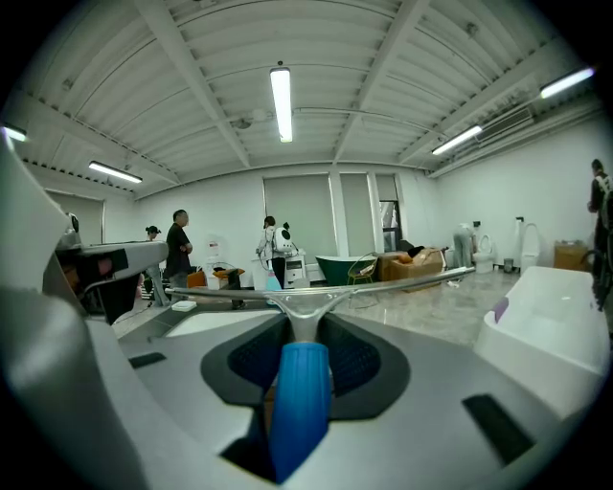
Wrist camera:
What's the camera's distance to the surface at (405, 320)? A rough figure will do. 4 ft.
What depth would a depth sensor at the camera report for the surface at (286, 189)? A rough figure will do. 10 ft.
Please determine whether the surface at (242, 172) is closer to the camera than the surface at (331, 134). Reply YES or NO. NO.
Distance of the surface at (439, 251) from the lens? A rough figure will do. 6 ft.
